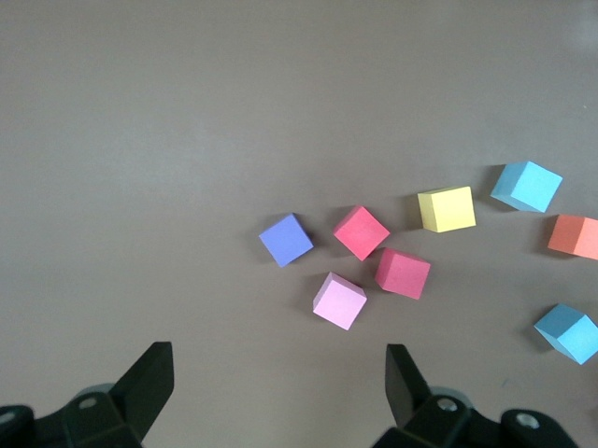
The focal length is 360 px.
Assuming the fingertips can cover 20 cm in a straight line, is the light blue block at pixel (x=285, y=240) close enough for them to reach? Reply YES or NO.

NO

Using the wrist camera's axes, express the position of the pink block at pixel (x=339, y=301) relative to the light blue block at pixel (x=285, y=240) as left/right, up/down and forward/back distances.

right 8.4 cm / down 9.5 cm / forward 1.4 cm

